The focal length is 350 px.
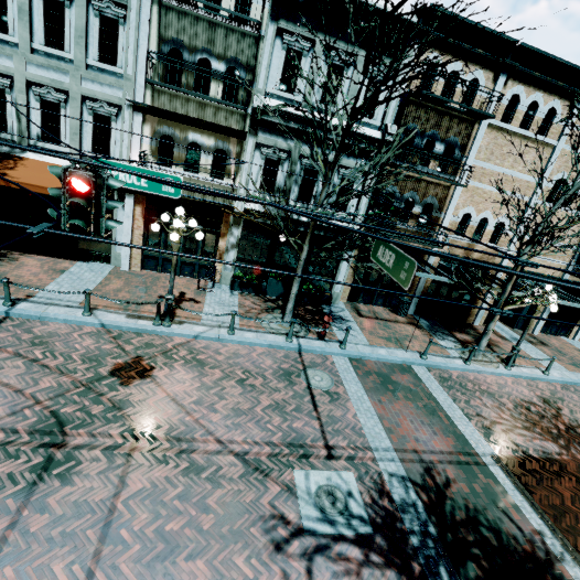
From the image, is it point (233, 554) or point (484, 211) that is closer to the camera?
point (233, 554)

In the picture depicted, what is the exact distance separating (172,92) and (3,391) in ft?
35.2

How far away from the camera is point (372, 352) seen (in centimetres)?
1283

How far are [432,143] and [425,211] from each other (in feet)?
9.30

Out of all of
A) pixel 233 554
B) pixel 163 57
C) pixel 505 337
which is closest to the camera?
pixel 233 554

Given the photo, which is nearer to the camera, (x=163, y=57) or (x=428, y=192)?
(x=163, y=57)

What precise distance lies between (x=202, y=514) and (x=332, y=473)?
2.80 m

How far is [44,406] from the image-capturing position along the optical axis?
7.61m

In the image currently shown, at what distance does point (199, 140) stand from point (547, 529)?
15.4 m

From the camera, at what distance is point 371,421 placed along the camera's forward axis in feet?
30.9

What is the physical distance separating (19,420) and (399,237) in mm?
13606

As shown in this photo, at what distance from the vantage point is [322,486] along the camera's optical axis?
7184 millimetres

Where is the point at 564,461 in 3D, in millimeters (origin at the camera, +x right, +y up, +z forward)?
(7814, -4879, 9640)

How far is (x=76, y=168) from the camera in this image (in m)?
4.94

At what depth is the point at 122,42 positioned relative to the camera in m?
12.3

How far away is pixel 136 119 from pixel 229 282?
6.95m

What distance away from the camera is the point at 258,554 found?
5750 mm

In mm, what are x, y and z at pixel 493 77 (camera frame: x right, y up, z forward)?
(8225, 8547, 13927)

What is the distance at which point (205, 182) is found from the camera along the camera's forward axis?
14178mm

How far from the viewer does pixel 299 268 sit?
12293mm

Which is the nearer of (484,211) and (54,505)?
(54,505)

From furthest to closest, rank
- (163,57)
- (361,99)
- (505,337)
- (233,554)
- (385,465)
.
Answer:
(505,337), (361,99), (163,57), (385,465), (233,554)

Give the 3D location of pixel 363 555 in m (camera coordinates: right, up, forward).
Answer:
(1.30, -4.64, 6.07)
